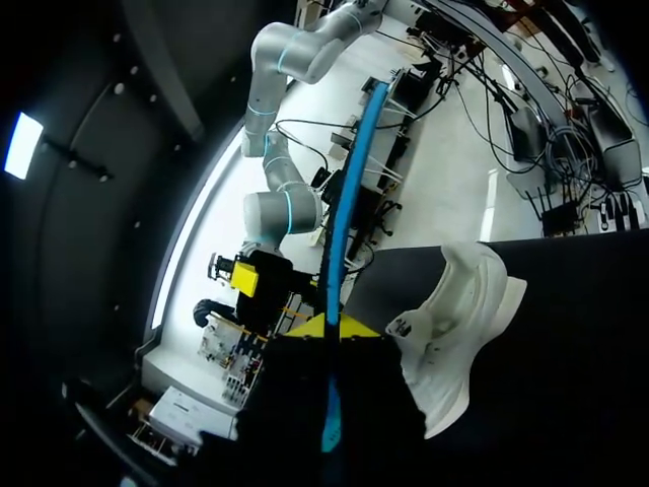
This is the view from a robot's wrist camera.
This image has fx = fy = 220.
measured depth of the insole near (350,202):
0.09 m
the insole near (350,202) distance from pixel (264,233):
0.36 m
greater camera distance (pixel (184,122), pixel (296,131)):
pixel (296,131)
